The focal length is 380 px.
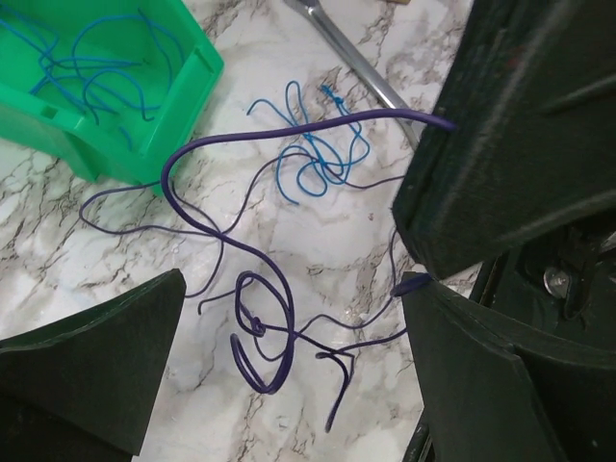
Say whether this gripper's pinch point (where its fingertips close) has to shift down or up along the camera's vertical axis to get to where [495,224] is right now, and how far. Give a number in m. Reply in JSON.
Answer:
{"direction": "up", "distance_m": 0.021}

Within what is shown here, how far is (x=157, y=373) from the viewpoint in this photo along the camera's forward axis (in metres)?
0.120

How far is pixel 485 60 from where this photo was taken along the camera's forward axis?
0.235 feet

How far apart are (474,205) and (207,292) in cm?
21.9

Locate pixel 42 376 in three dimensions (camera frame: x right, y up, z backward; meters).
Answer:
(-0.050, -0.026, -0.069)

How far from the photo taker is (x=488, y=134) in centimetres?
6.9

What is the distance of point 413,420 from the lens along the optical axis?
0.891ft

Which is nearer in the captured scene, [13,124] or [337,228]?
[13,124]

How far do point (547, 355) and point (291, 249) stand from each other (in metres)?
0.228

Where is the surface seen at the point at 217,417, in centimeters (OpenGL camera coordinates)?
(-6.0, -11.6, -23.9)

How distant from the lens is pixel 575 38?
0.212 ft

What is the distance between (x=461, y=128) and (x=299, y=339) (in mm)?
220

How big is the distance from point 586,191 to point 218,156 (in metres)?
0.261

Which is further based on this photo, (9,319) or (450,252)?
(9,319)

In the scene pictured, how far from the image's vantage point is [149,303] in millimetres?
114

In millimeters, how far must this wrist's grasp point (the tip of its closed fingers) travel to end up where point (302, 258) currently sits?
139

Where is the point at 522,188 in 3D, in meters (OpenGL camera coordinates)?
(0.042, 0.009, -0.074)

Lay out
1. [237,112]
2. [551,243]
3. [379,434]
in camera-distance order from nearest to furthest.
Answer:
[379,434]
[237,112]
[551,243]

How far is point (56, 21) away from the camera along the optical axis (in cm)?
28.0

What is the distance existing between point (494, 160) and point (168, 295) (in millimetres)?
107

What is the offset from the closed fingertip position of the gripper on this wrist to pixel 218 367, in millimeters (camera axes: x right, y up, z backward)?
(-55, -68, -99)

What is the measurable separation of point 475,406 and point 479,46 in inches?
3.05

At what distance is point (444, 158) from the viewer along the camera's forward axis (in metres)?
0.076

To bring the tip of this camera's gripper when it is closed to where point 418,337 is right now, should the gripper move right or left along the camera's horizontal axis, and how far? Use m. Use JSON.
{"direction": "right", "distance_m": 0.044}

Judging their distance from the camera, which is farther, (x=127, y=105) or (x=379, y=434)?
(x=127, y=105)

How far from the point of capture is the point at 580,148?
0.241 feet

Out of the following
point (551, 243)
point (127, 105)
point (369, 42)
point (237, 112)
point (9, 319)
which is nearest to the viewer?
point (9, 319)
